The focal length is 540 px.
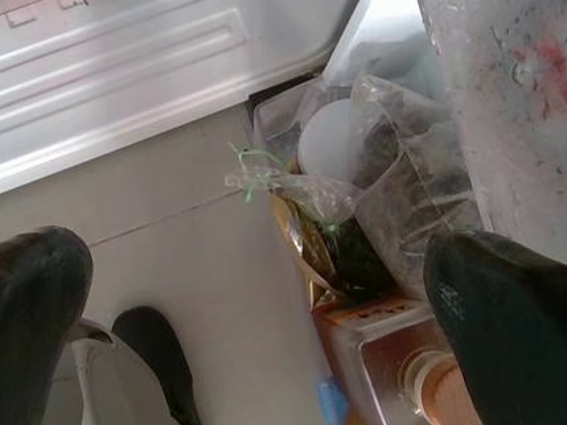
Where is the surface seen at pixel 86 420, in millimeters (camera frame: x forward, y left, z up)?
(214, 81, -86)

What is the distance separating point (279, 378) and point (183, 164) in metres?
0.264

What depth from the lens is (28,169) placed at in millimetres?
515

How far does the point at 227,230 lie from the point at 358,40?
0.272 meters

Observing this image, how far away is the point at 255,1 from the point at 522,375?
0.477 meters

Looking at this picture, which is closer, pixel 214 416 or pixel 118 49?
pixel 118 49

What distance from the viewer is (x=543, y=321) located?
7.2 centimetres

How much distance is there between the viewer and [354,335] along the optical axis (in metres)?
0.321

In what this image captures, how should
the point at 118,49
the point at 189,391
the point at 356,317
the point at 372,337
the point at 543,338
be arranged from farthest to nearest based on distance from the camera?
1. the point at 189,391
2. the point at 118,49
3. the point at 356,317
4. the point at 372,337
5. the point at 543,338

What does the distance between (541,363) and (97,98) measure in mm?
474

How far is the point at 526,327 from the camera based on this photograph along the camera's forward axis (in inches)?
2.96

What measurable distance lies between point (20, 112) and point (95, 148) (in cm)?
8.1

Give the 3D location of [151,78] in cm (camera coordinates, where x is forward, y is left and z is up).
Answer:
(48.7, 12.3, 12.5)

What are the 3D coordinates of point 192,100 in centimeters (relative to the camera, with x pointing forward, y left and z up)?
(51.1, 8.9, 10.8)

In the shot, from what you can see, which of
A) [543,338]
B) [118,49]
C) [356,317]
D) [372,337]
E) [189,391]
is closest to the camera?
[543,338]

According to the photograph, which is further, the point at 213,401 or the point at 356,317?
the point at 213,401

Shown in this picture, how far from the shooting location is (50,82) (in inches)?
18.64

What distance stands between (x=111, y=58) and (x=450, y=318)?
0.456m

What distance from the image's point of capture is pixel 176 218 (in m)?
0.594

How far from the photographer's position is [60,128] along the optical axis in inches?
18.87

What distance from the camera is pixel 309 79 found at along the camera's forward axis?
0.524 metres

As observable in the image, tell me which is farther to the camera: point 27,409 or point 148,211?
point 148,211

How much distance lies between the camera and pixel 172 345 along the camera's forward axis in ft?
1.925
